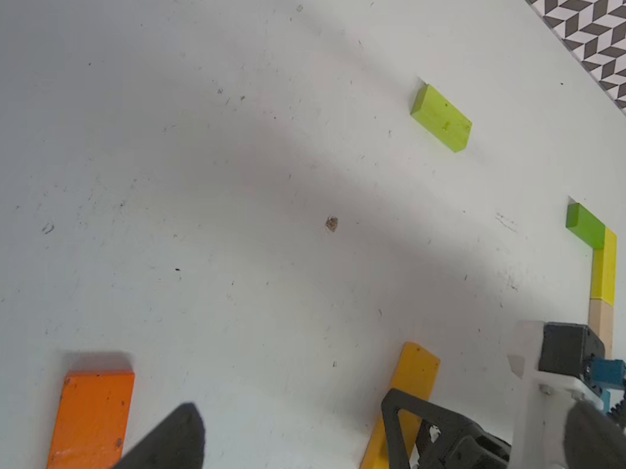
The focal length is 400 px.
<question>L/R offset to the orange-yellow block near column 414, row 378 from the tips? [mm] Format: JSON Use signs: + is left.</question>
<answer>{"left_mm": -39}</answer>
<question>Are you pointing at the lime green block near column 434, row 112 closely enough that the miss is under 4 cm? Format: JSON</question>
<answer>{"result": false}</answer>
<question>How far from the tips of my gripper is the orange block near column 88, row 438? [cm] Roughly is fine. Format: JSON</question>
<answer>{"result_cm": 18}</answer>
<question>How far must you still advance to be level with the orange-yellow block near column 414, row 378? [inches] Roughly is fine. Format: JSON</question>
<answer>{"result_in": 6}</answer>
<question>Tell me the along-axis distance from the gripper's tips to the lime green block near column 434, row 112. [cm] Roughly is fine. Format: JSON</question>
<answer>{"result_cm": 29}</answer>
